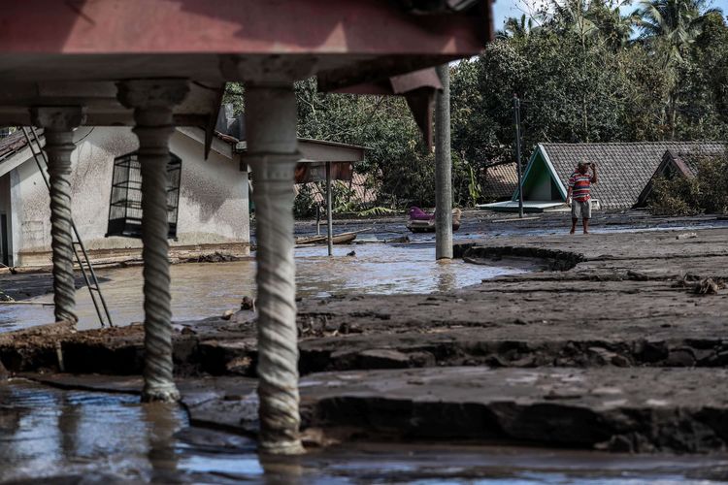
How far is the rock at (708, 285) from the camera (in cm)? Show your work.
Edge pixels: (693, 287), (727, 286)
True size ~ 35.9 cm
Apparent size = sqrt((727 - 693)**2 + (287 - 286)**2) = 34 px
Focal length ~ 1180 px
Depth = focal length * true size / apparent size = 1180 * 35.9 / 34 = 1245.9 cm
